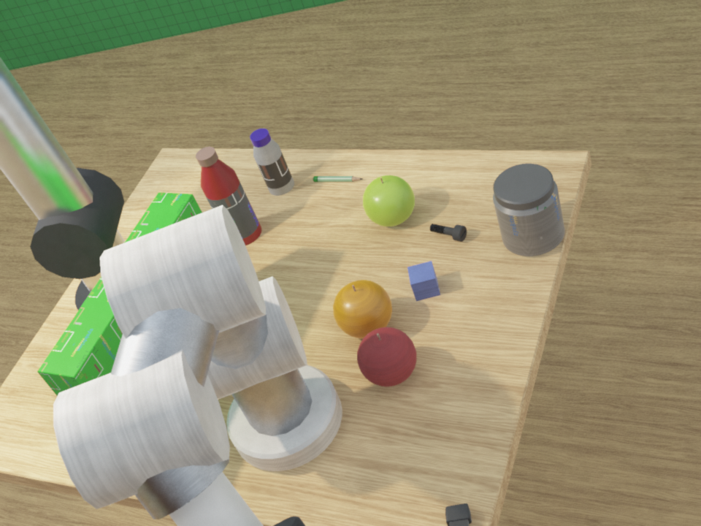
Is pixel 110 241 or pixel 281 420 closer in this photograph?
pixel 281 420

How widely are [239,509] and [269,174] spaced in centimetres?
75.3

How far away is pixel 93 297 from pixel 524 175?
57.0cm

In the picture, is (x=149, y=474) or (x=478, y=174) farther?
(x=478, y=174)

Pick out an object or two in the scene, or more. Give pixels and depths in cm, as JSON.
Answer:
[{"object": "cube", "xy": [423, 280], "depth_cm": 126.4}]

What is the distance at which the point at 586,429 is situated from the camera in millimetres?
2082

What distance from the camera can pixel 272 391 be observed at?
3.605ft

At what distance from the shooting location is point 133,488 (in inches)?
32.07

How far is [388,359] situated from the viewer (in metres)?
1.154

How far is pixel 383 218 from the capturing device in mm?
1370

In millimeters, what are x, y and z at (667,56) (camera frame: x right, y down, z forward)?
(964, -627, 2900)

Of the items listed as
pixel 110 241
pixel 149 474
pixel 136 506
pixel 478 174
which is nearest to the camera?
pixel 149 474

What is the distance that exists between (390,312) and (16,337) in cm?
190.6

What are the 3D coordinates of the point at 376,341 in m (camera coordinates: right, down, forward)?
(0.032, 0.096, 1.166)

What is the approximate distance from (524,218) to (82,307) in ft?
1.854

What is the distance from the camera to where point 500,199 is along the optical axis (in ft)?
4.051

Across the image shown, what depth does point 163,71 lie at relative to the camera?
3.694m

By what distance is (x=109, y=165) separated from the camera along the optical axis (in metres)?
3.339
